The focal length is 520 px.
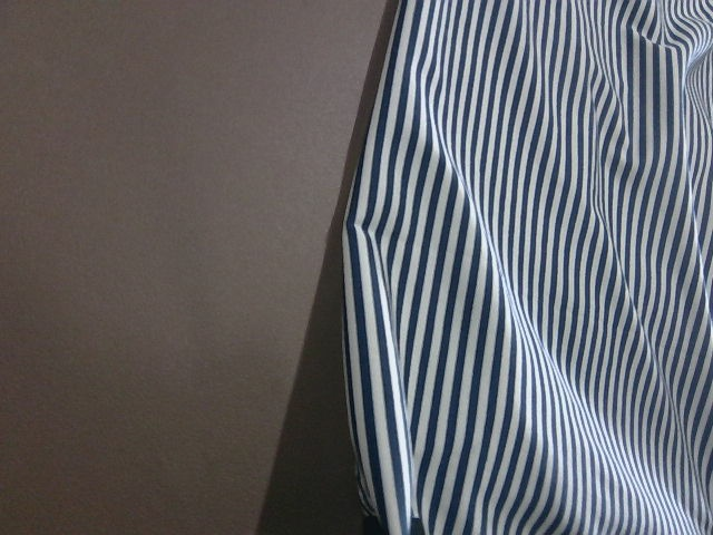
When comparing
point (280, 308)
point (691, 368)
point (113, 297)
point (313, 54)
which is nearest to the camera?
point (113, 297)

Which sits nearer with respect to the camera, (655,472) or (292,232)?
(292,232)

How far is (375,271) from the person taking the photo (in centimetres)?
17.8

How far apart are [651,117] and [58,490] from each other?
296 mm

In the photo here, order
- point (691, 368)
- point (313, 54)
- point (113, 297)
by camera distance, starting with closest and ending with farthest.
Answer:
point (113, 297) < point (313, 54) < point (691, 368)

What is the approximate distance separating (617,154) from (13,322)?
0.855 ft

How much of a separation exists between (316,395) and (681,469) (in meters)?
0.193

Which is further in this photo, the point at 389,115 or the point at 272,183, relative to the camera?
the point at 389,115

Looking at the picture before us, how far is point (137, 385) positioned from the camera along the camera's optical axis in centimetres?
14.4

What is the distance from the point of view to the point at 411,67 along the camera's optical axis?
20.6cm

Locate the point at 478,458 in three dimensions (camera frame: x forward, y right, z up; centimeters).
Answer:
(18.3, 4.3, -6.6)

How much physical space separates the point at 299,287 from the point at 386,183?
0.170ft

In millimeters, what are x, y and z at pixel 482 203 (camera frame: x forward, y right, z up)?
(212, 51, 27)

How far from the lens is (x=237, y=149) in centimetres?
16.8

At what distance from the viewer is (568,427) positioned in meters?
0.203

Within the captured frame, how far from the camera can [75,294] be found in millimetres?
140

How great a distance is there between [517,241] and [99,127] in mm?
161

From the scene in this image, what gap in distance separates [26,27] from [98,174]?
4.5cm

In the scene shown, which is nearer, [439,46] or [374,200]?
[374,200]

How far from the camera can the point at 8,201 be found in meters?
0.136

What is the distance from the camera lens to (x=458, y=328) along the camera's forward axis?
189 mm

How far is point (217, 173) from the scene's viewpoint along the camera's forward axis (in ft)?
0.539

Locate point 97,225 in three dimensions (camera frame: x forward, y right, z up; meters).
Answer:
(0.145, -0.073, 0.013)
